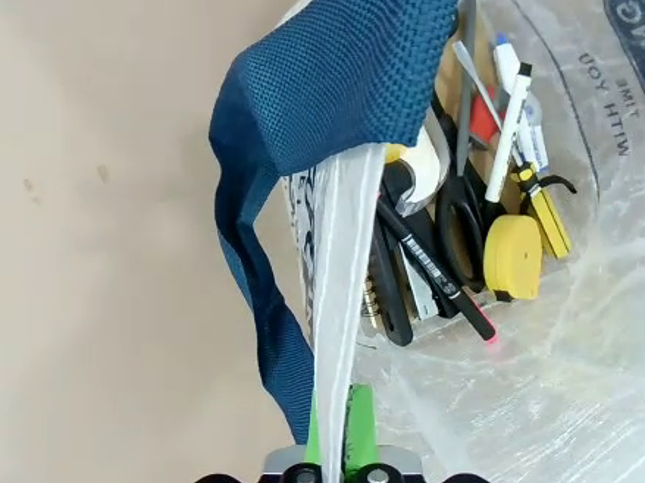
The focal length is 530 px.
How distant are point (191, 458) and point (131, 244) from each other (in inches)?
6.94

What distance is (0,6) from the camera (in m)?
0.350

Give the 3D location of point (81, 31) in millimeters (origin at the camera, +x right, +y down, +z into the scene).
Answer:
(-188, -164, 364)

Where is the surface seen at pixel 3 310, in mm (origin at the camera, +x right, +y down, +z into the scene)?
(-252, 50, 365)

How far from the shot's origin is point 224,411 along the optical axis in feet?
1.304

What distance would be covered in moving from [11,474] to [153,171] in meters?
0.285

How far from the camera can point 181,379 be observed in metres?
0.391

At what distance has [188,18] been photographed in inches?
14.82

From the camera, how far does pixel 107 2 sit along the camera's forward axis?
36.5 centimetres

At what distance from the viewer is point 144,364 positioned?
1.266 ft

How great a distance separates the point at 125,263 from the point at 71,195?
6.7cm

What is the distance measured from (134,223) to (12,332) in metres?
0.134

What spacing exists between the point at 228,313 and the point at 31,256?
16.1cm

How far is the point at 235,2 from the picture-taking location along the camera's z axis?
381 mm

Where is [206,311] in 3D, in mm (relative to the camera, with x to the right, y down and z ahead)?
(-88, 52, 392)

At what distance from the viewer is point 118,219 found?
37.7 centimetres

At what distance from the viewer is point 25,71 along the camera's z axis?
0.358 meters

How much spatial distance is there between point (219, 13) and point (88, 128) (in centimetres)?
13.1
